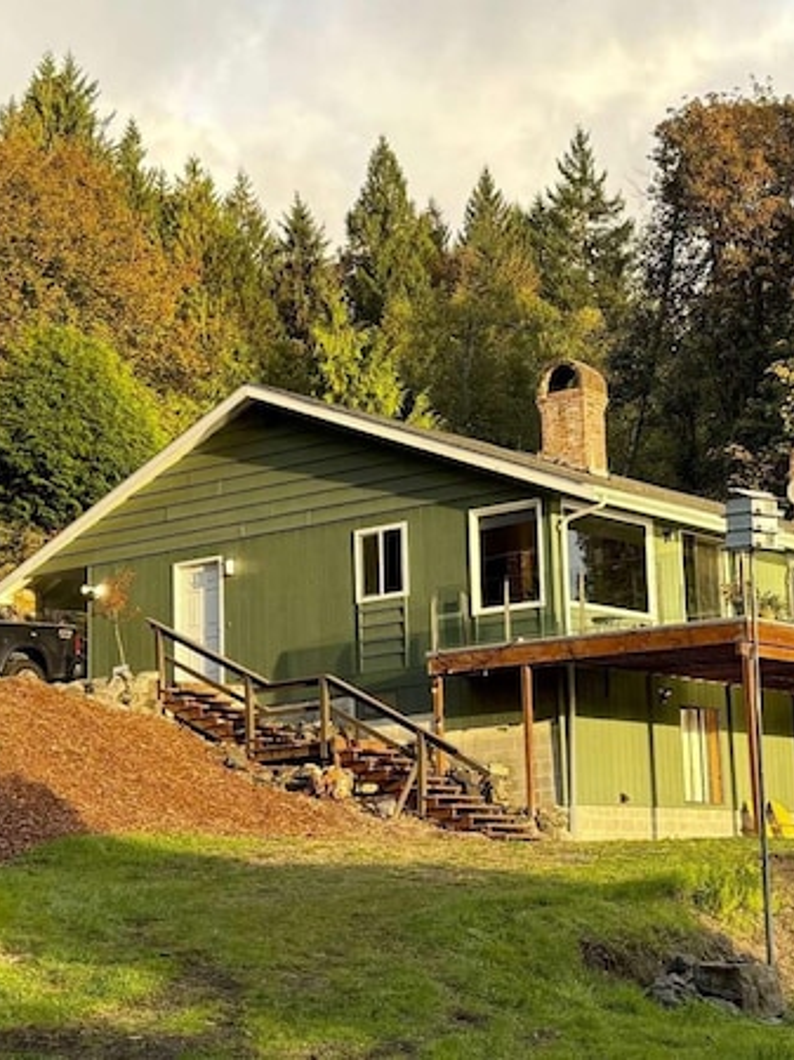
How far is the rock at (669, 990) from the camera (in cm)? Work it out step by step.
Edge pixels: (648, 987), (698, 998)
True size ≈ 36.3 cm
Apparent size = √((698 − 648)² + (998 − 987)²) = 51 px
Focal length ≈ 1870 px
Depth = focal length × true size ÷ apparent size = 1870 × 36.3 ÷ 51 = 1331.0 cm
